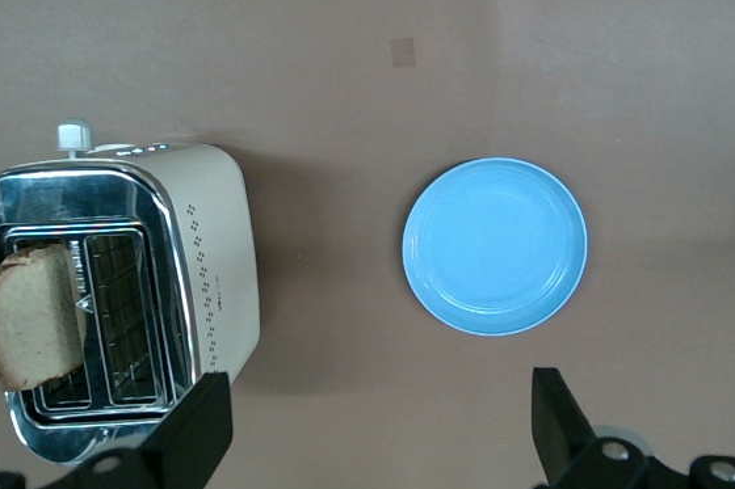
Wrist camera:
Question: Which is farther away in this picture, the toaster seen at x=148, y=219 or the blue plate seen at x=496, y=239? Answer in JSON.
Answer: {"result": "blue plate"}

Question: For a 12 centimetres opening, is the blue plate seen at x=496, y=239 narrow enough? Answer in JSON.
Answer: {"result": false}

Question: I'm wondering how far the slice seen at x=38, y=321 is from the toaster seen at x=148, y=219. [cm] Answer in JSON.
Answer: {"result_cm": 11.2}

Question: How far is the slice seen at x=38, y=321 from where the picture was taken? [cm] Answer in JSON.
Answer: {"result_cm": 37.3}

